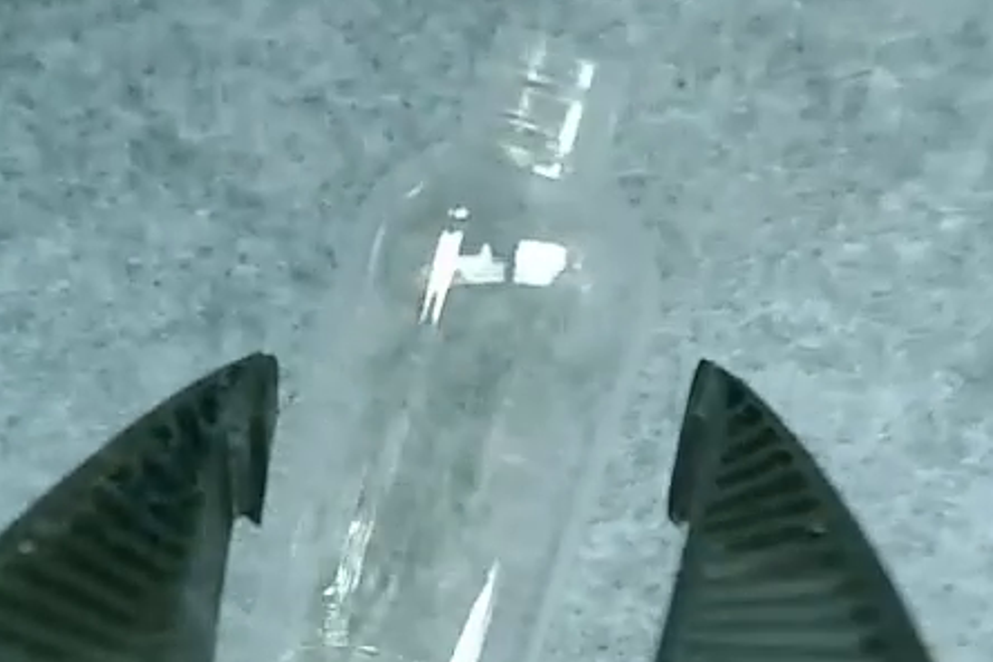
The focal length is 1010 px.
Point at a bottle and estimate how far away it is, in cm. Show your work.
Pixel: (455, 421)
Endpoints: (309, 355), (604, 453)
Size in pixels = √((604 - 309)² + (453 - 355)²) = 311 px
Real size ≈ 5.0 cm
Distance from the camera = focal length · real size / size in pixels = 1010 · 5.0 / 311 = 16.2 cm
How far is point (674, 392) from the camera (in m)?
0.16
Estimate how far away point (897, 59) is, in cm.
14.7
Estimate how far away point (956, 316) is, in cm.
15.8
